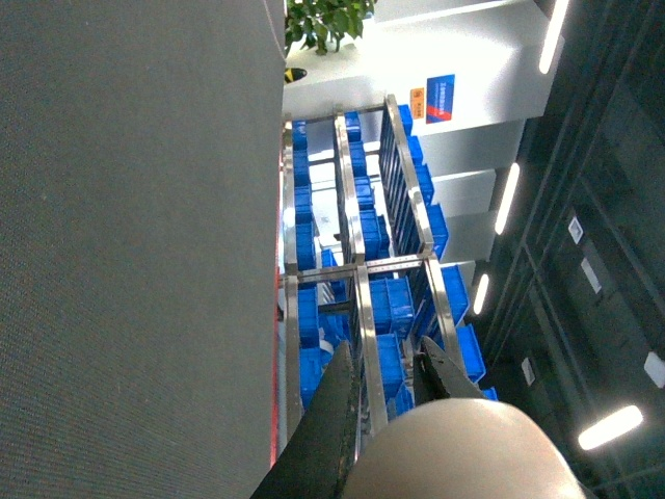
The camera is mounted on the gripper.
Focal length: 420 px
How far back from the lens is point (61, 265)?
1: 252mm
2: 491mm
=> 1
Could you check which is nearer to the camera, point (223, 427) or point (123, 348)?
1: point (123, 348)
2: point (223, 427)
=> 1
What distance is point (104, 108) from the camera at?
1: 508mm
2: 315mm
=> 2
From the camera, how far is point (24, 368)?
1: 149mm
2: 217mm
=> 2
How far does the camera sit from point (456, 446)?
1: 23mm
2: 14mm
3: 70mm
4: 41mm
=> 3
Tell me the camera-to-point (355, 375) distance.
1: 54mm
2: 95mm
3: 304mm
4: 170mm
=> 2
